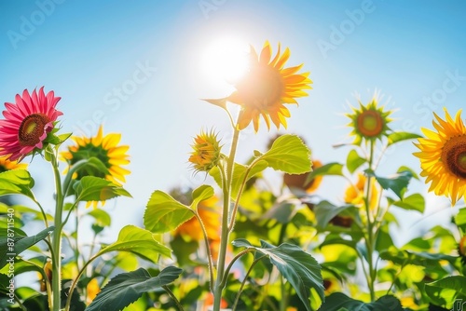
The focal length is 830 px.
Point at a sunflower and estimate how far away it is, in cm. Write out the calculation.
Location: (268, 88)
Opposite edges: (242, 128), (289, 49)
Size in pixels = sqrt((289 - 242)^2 + (128 - 49)^2) = 92 px
Real size: about 16.8 cm
Distance = focal length * real size / size in pixels = 830 * 16.8 / 92 = 151.6 cm
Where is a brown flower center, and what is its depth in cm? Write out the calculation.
Location: (262, 87)
Opposite edges: (243, 99), (280, 75)
Size in pixels = sqrt((280 - 243)^2 + (99 - 75)^2) = 44 px
Real size: about 8.0 cm
Distance = focal length * real size / size in pixels = 830 * 8.0 / 44 = 150.9 cm
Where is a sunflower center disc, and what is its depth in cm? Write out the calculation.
Location: (32, 129)
Opposite edges: (21, 144), (42, 114)
Size in pixels = sqrt((42 - 21)^2 + (144 - 114)^2) = 37 px
Real size: about 6.8 cm
Distance = focal length * real size / size in pixels = 830 * 6.8 / 37 = 152.5 cm
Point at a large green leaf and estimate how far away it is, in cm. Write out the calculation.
Location: (138, 244)
Opposite edges: (102, 249), (171, 250)
Size in pixels = sqrt((171 - 102)^2 + (250 - 249)^2) = 69 px
Real size: about 13.1 cm
Distance = focal length * real size / size in pixels = 830 * 13.1 / 69 = 157.6 cm
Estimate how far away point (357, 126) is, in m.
1.985
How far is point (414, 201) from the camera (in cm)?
203.3
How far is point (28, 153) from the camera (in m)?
1.500
